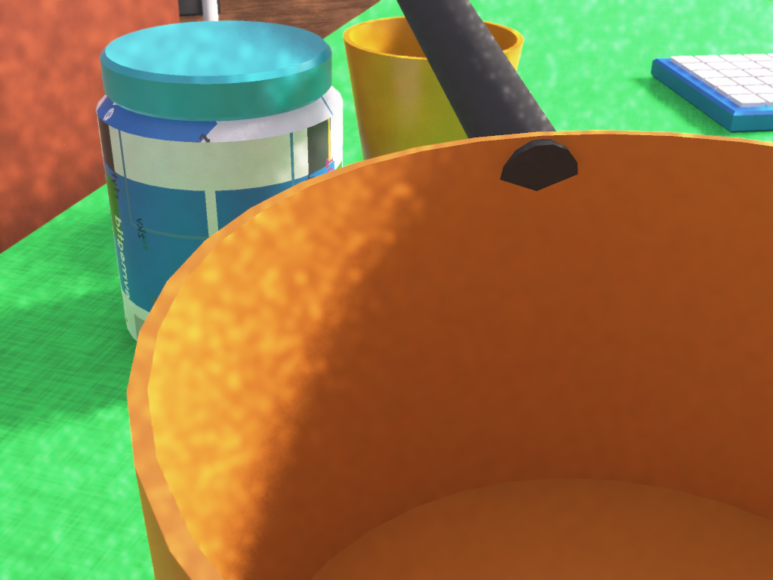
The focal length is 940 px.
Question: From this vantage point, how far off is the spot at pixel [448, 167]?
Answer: 23.5 cm

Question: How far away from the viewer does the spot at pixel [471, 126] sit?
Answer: 26.4 cm

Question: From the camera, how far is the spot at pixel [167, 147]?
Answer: 30.4 cm

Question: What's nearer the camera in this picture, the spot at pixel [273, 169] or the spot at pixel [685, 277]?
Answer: The spot at pixel [685, 277]

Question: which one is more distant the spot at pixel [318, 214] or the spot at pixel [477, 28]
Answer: The spot at pixel [477, 28]

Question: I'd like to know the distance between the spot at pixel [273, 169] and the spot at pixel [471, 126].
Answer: 7.9 cm

